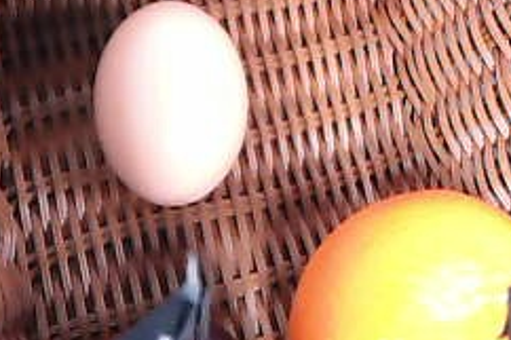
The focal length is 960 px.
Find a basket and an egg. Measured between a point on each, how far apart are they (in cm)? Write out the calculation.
Basket: pixel (412, 64), depth ~ 32.2 cm
Egg: pixel (167, 96), depth ~ 26.2 cm
Gap across the image ~ 7.1 cm
Depth gap = 32.2 - 26.2 = 6.0 cm
Straight-line distance = sqrt(gap across the image**2 + depth gap**2) = sqrt(7.1**2 + 6.0**2) = 9.3 cm
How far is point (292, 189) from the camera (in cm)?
30.4
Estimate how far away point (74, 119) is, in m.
0.293
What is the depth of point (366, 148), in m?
0.317
